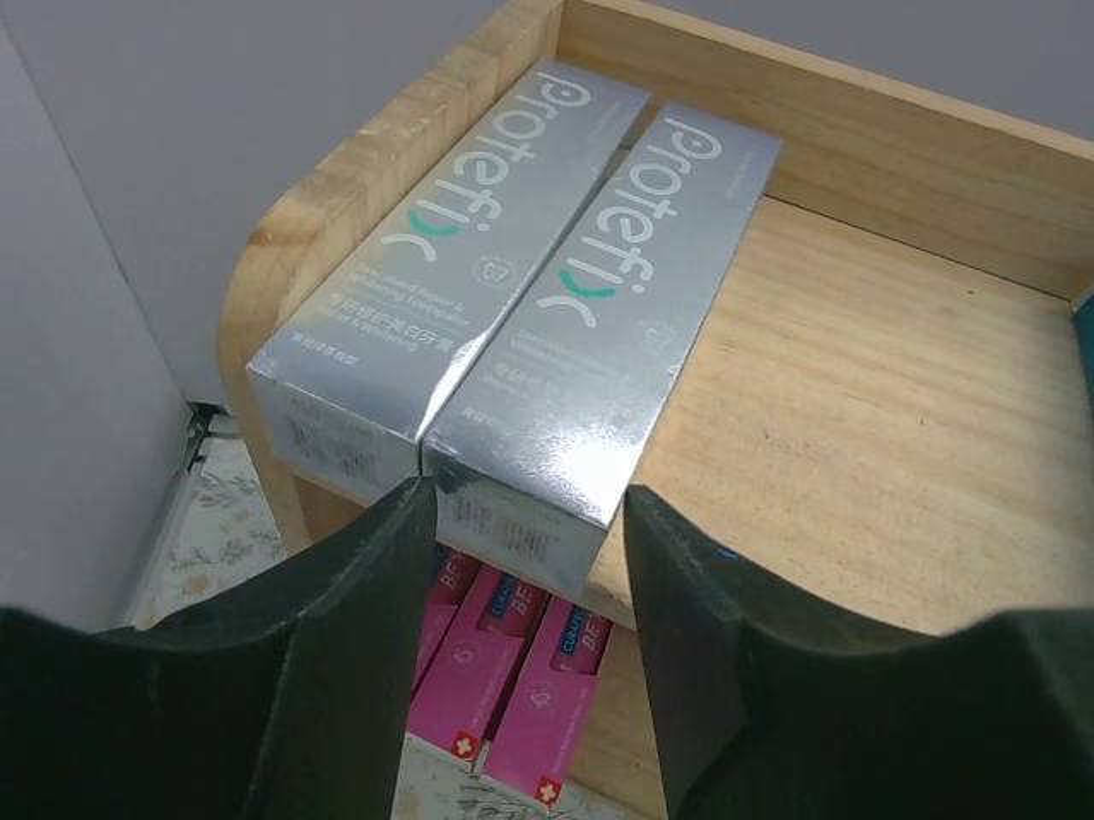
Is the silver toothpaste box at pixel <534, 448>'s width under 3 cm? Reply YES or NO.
NO
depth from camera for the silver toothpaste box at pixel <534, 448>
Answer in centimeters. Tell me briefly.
14.1 cm.
